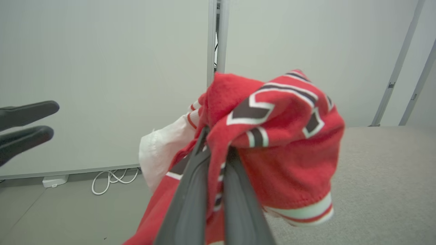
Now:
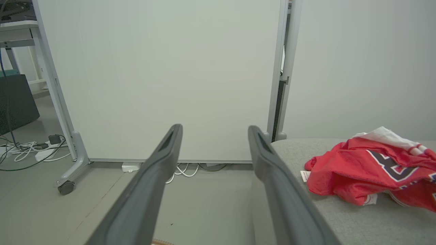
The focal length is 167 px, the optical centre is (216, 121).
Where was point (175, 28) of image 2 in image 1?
[94, 20]
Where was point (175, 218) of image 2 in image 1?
[110, 231]
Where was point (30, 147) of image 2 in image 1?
out of view
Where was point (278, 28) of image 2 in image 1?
[208, 27]
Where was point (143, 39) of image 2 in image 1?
[55, 31]
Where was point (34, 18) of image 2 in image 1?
out of view
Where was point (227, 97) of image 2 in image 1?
[162, 96]
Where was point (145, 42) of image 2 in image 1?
[58, 33]
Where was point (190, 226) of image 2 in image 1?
[127, 237]
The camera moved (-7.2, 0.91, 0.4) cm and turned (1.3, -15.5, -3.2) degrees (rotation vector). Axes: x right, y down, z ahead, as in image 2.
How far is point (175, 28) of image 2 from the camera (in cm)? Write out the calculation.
Match in image 1: (94, 20)
Lens distortion: too large to triangulate
Depth ~ 64.1 cm
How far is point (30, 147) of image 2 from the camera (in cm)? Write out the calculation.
Match in image 1: out of view, so can't triangulate
Depth ~ 109.4 cm
